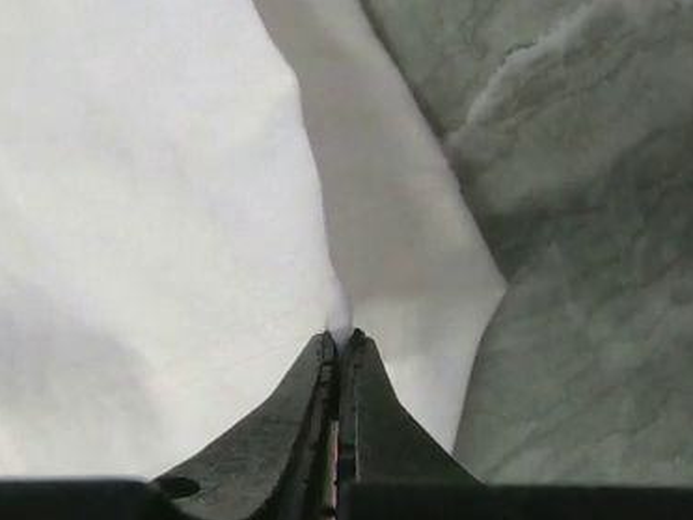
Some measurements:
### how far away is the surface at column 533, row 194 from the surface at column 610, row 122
2.4cm

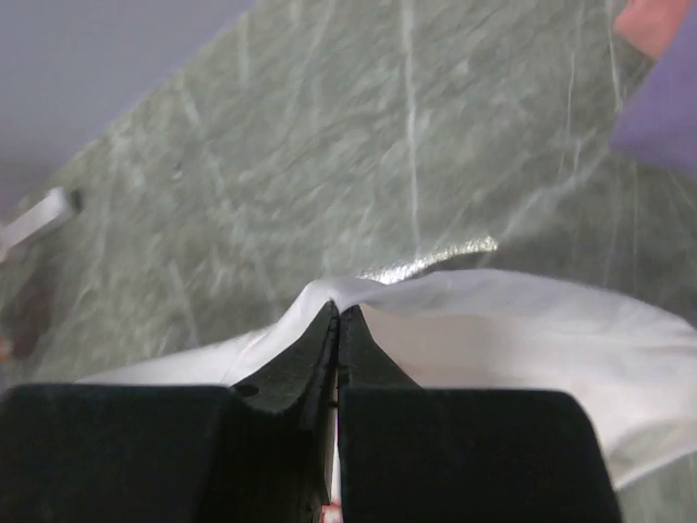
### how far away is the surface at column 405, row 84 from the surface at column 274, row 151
11.8cm

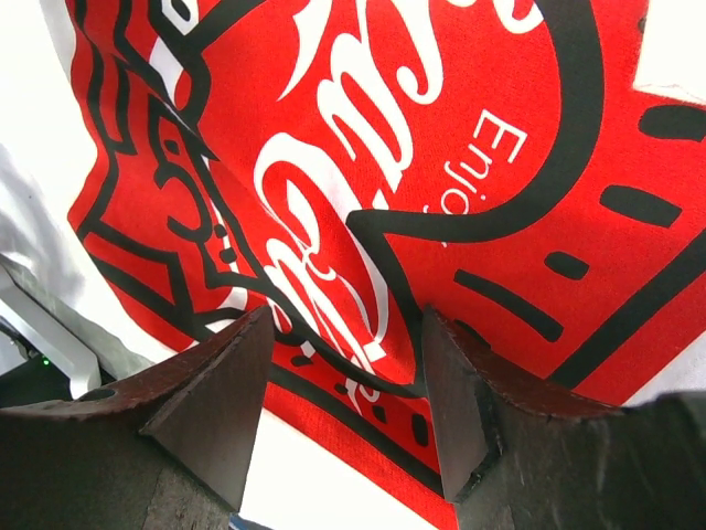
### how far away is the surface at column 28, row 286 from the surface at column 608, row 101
49.2cm

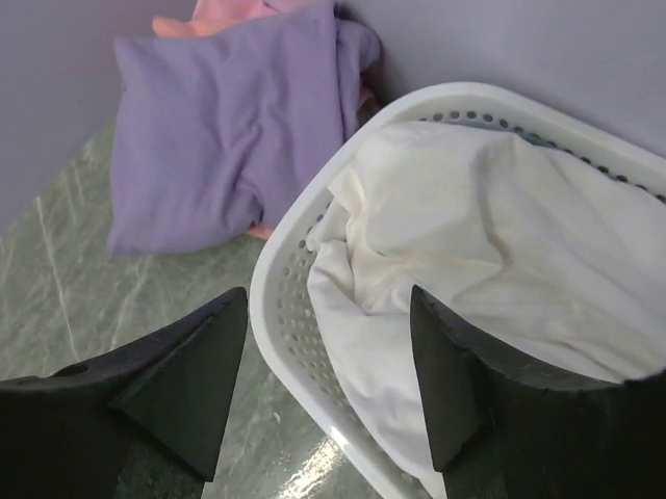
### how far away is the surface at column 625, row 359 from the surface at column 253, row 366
27.1cm

